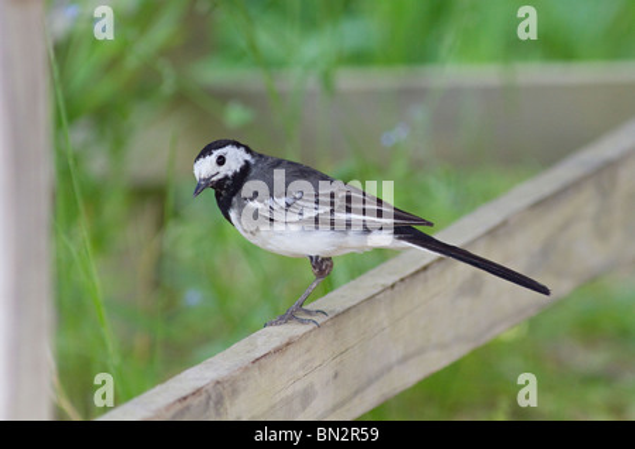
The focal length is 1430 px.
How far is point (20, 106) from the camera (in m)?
0.60
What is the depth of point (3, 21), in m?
0.59
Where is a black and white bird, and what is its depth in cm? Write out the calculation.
Pixel: (315, 216)
Edge pixels: (194, 171), (549, 292)
Apparent span = √((549 − 194)² + (292 − 171)²) = 375 px
Actual span ≈ 16.5 cm
Depth = focal length × actual span / apparent span = 1430 × 16.5 / 375 = 62.9 cm
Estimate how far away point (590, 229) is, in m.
0.80
